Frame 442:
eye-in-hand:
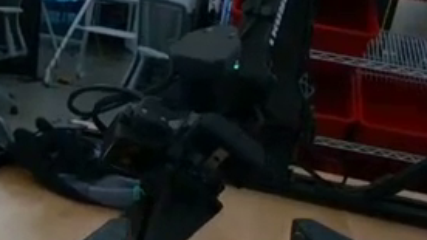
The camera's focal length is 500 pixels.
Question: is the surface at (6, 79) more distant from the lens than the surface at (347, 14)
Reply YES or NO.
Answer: YES

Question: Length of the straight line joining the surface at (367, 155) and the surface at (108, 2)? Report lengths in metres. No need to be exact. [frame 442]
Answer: 3.4 m

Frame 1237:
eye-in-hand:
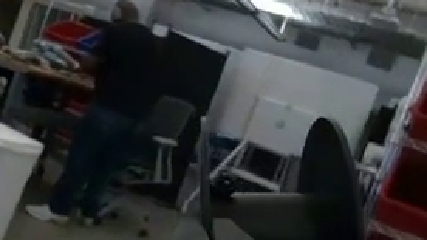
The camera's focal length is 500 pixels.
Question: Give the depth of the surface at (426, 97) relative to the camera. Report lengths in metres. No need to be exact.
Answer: 1.9 m

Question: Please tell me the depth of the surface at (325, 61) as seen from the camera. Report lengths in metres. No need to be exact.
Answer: 4.8 m

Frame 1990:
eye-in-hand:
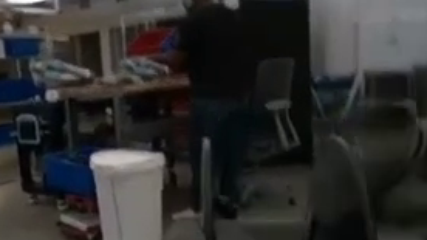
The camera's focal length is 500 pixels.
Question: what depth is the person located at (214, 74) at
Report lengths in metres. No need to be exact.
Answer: 3.3 m

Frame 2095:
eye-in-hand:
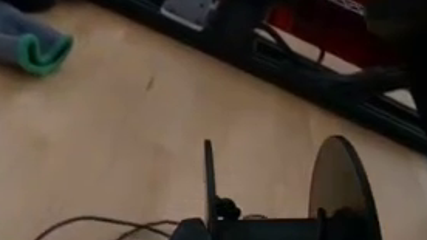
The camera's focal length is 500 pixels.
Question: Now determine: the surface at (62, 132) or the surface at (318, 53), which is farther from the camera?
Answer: The surface at (318, 53)

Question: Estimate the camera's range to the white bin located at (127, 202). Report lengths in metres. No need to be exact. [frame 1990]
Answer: 2.7 m

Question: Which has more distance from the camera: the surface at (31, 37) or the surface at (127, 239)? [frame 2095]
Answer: The surface at (31, 37)

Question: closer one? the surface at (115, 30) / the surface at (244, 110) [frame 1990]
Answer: The surface at (244, 110)

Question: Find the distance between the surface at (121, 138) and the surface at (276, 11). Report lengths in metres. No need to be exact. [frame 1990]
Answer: 1.5 m

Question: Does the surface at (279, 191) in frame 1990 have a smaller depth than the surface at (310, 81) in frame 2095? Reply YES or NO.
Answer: NO

